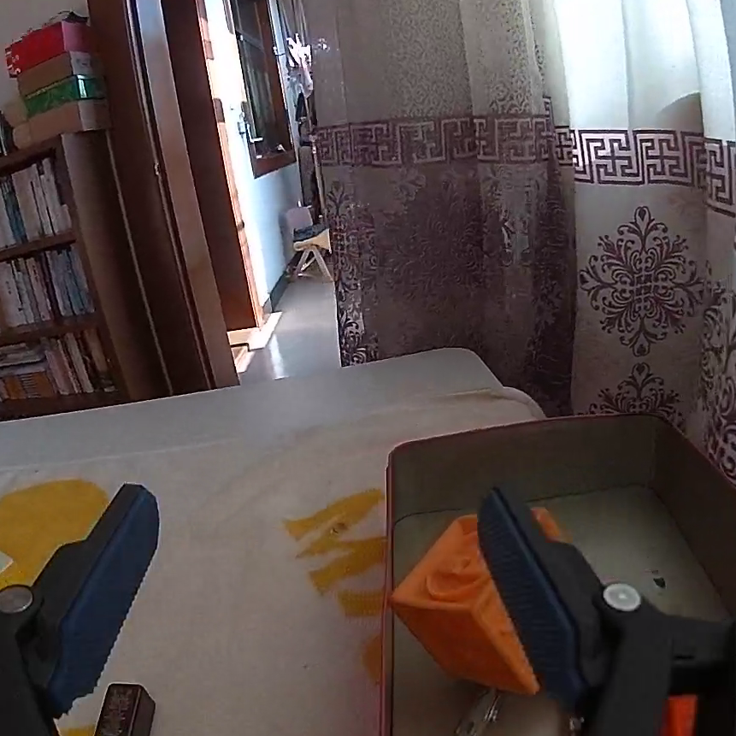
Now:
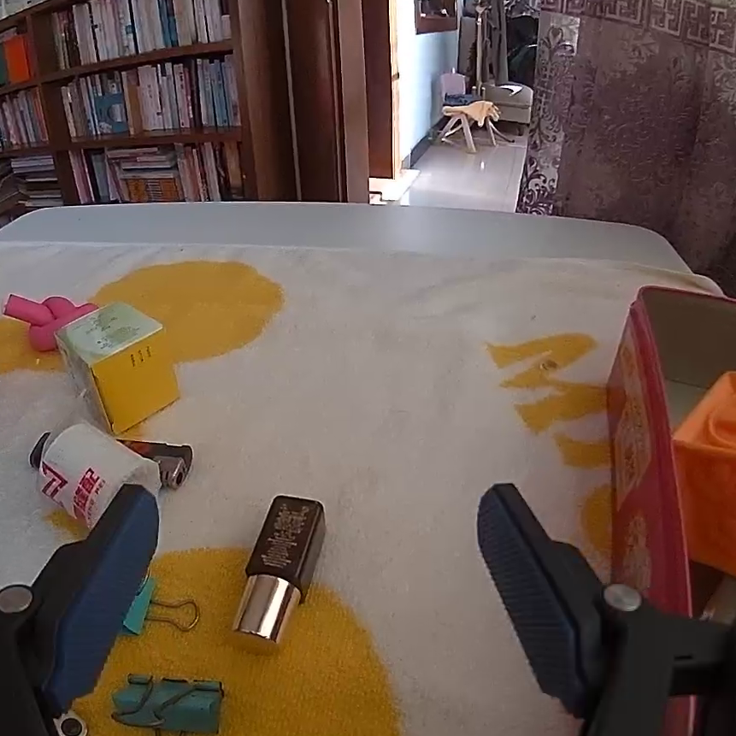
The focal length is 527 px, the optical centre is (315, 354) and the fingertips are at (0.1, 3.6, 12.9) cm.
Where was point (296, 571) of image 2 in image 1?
out of view
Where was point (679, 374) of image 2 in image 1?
[453, 503]
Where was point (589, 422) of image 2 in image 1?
[372, 573]
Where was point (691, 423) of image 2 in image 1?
[411, 579]
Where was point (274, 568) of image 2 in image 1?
out of view
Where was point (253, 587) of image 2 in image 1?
out of view
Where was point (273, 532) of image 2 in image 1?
[108, 711]
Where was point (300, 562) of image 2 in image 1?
[129, 731]
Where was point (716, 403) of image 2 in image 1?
[441, 552]
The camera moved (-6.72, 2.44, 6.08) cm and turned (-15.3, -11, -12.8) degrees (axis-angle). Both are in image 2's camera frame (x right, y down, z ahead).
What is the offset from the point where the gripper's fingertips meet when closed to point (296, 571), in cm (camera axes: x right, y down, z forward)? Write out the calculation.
Same point in image 1: out of view, so can't triangulate
Depth by eye ≈ 16.4 cm
Right of the camera ≈ -0.6 cm
Down from the camera ≈ 7.2 cm
Offset = (right, down, depth) - fingertips = (-0.6, 7.2, 16.4) - (0.1, 3.6, 12.9) = (-0.7, 3.6, 3.5) cm
Would closing now pinch that exact spot? no
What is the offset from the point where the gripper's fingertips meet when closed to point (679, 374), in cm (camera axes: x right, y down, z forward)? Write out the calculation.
Same point in image 1: (453, 503)
Lens distortion: too large to triangulate
Depth by eye ≈ 24.6 cm
Right of the camera ≈ 20.6 cm
Down from the camera ≈ 1.2 cm
Offset = (right, down, depth) - fingertips = (20.6, 1.2, 24.6) - (0.1, 3.6, 12.9) = (20.5, -2.4, 11.7) cm
Would closing now pinch that exact spot? no
